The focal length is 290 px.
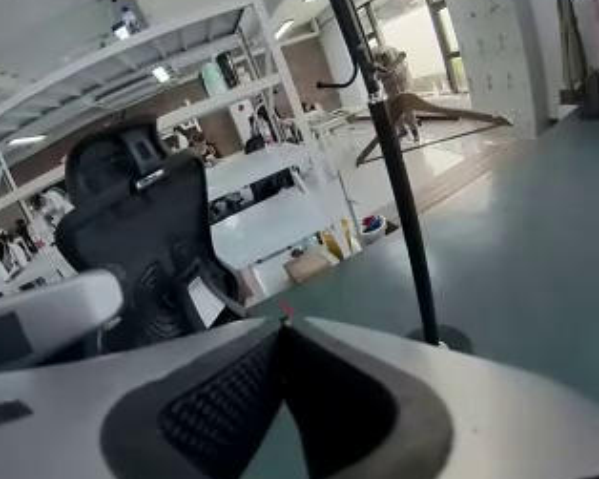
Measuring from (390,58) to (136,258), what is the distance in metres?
4.516

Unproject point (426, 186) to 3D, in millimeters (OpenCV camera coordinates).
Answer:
(1198, -471, 2574)

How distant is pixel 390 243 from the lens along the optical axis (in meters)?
1.826

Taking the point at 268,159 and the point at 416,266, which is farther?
the point at 268,159

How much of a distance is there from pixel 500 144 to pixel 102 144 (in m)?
3.601

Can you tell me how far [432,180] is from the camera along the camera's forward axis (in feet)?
8.673

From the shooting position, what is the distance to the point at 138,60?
1407 millimetres

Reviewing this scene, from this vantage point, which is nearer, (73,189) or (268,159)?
(73,189)

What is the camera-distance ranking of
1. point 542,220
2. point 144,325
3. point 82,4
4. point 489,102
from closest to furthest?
point 144,325 → point 542,220 → point 82,4 → point 489,102

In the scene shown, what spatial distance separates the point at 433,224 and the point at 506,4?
265.7cm

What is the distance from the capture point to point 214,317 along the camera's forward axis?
97.9 centimetres

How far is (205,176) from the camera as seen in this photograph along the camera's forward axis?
0.948 metres

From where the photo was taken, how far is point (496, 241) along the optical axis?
4.797ft

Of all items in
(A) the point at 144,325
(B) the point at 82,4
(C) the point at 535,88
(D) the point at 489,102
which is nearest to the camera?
(A) the point at 144,325

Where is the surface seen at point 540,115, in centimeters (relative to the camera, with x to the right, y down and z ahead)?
(281.4, -128.2, 259.0)

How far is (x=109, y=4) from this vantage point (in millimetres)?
2038

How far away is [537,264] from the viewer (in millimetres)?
1190

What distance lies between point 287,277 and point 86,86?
1898 mm

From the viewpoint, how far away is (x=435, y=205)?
2.156 meters

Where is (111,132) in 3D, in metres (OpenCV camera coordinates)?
(-0.481, -0.258, 0.613)

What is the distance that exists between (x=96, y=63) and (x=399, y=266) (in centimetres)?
196.0

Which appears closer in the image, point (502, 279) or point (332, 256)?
point (502, 279)

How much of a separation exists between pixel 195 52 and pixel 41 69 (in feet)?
9.430
